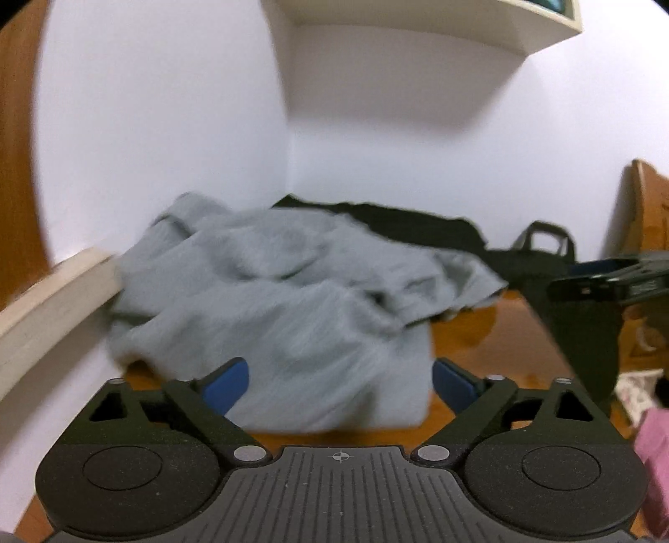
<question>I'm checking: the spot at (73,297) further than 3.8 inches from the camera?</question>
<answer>Yes</answer>
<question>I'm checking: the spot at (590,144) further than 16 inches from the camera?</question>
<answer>Yes</answer>
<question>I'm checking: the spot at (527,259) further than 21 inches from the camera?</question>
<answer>Yes</answer>
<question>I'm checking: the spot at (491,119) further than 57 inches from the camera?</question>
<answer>No</answer>
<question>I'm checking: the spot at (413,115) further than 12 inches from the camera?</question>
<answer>Yes</answer>
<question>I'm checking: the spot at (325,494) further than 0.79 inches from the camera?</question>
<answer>Yes</answer>
